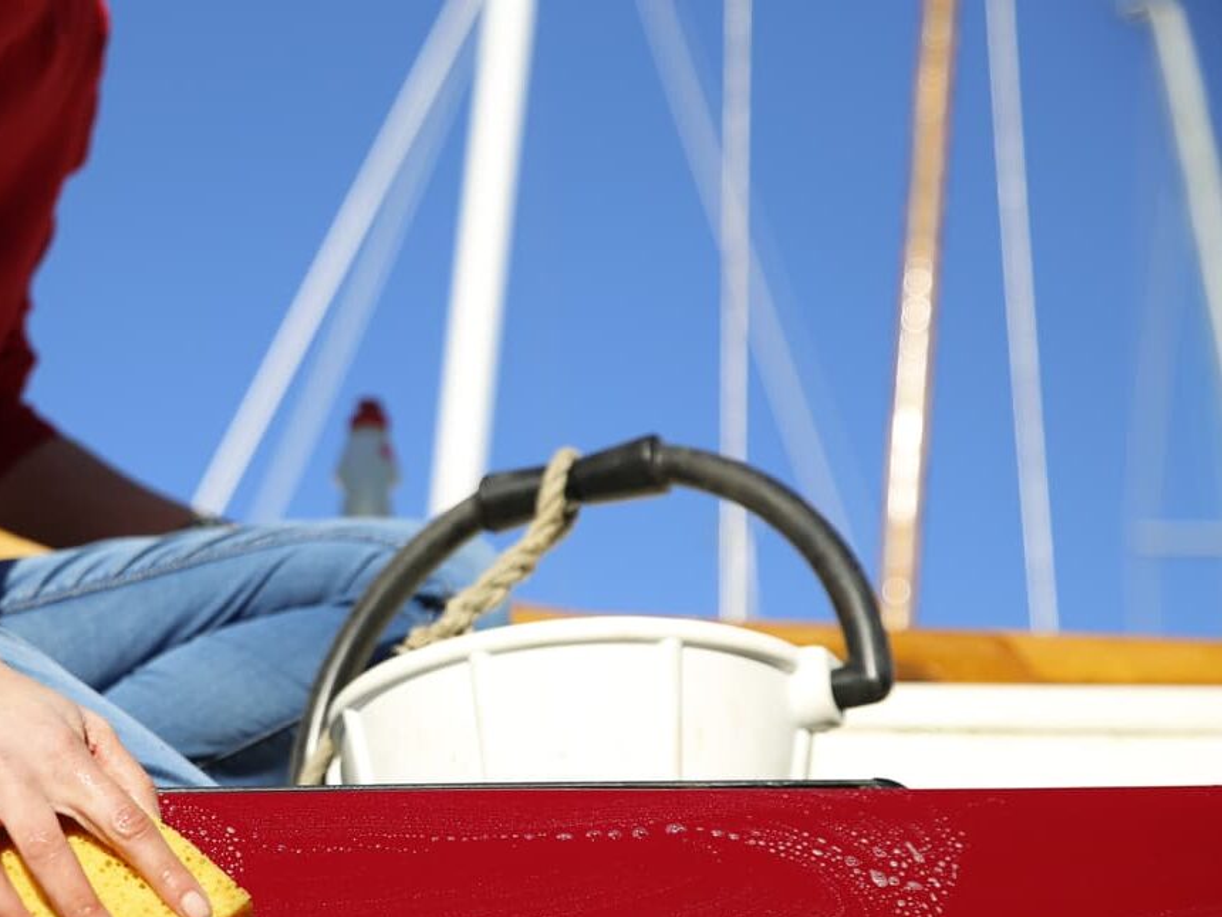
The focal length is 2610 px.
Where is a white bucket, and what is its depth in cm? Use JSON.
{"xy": [588, 708], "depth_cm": 144.9}
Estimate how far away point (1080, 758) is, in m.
1.912
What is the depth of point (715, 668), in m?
1.451
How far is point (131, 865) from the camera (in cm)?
112.0
